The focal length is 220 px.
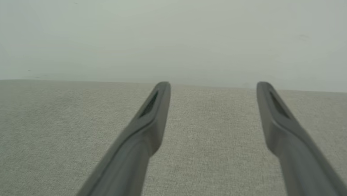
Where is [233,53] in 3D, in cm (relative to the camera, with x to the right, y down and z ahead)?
(17.4, -12.9, 61.2)

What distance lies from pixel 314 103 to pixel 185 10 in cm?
40.4

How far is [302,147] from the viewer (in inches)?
2.70

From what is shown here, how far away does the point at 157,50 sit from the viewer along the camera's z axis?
0.673m

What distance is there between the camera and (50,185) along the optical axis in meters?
0.293

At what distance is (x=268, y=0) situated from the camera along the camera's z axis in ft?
1.686

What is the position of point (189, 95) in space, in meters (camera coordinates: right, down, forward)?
(0.032, -0.005, 0.449)

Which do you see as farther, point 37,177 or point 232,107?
point 232,107

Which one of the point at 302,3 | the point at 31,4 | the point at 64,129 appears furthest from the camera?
the point at 31,4

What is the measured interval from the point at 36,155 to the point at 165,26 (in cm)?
43.7

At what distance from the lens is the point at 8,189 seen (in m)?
0.297

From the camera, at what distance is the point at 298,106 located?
0.375 meters

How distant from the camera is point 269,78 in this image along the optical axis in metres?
0.618

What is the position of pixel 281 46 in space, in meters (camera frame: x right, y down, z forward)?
(0.298, -0.144, 0.562)

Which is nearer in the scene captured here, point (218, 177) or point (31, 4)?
point (218, 177)

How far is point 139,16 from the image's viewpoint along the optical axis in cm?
63.4

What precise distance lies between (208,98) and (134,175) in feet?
1.203

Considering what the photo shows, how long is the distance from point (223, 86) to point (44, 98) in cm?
45.7

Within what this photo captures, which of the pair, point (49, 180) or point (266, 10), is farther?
point (266, 10)

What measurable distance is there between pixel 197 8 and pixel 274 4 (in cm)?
20.5

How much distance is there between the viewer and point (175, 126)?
357mm

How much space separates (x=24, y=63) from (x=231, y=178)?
874mm

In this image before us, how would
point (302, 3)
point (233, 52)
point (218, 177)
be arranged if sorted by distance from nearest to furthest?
point (218, 177), point (302, 3), point (233, 52)
